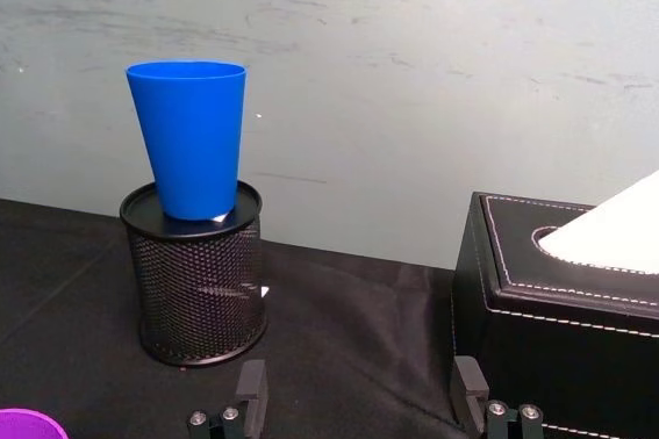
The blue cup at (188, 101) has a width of 2.0 inches.
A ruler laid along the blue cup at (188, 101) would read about 3.7 inches.
